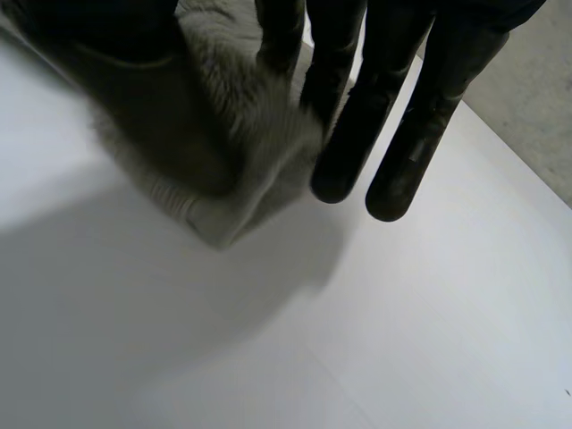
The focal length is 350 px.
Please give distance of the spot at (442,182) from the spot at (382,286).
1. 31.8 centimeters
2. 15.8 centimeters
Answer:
2. 15.8 centimeters
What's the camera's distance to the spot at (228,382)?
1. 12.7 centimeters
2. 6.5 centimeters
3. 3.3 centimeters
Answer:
1. 12.7 centimeters
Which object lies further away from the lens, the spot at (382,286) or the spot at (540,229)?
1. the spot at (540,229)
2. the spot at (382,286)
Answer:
1. the spot at (540,229)
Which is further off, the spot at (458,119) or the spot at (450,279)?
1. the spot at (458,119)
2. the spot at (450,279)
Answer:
1. the spot at (458,119)
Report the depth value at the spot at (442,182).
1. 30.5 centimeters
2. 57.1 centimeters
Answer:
1. 30.5 centimeters
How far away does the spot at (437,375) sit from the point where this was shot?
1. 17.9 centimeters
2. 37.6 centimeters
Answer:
1. 17.9 centimeters
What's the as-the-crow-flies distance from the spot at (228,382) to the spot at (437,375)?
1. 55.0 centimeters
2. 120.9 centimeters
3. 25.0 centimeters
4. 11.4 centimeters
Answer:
4. 11.4 centimeters
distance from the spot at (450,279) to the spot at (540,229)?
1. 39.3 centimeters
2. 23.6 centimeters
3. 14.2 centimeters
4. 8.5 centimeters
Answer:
2. 23.6 centimeters
